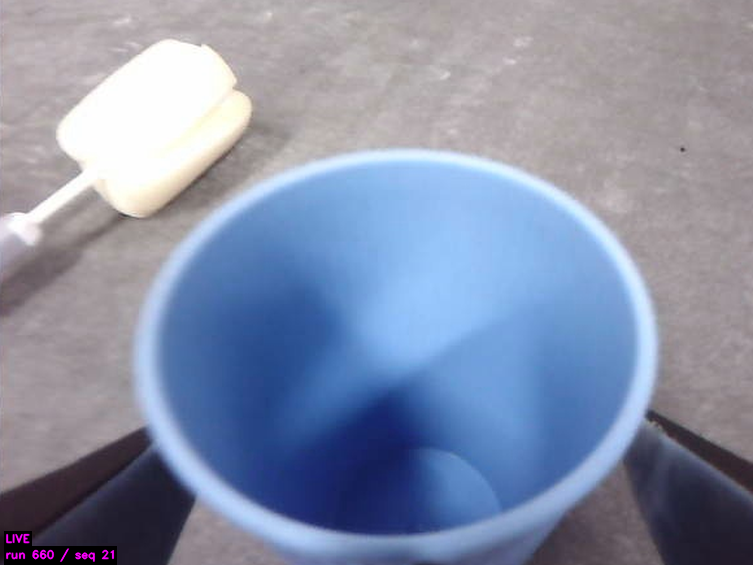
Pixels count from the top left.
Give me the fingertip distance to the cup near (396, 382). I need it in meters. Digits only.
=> 0.028
